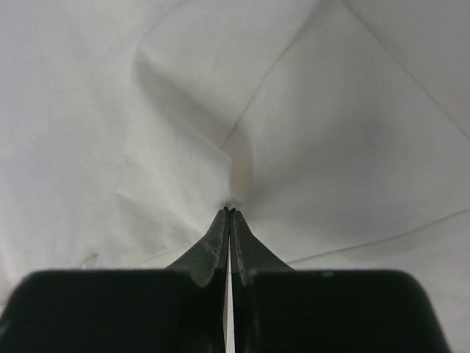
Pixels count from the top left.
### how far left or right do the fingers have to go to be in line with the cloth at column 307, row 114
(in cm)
3.5 cm to the right.

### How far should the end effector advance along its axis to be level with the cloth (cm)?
About 2.4 cm.

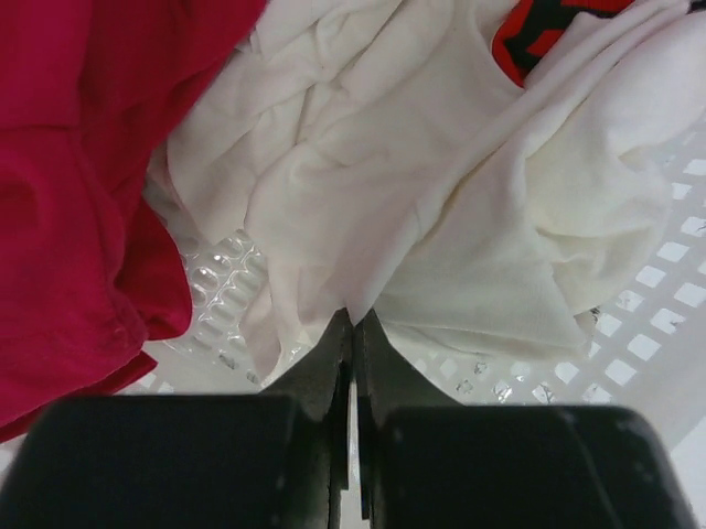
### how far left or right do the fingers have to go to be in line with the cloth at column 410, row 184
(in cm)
2.0 cm to the right.

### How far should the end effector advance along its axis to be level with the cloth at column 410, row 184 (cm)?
About 3.8 cm.

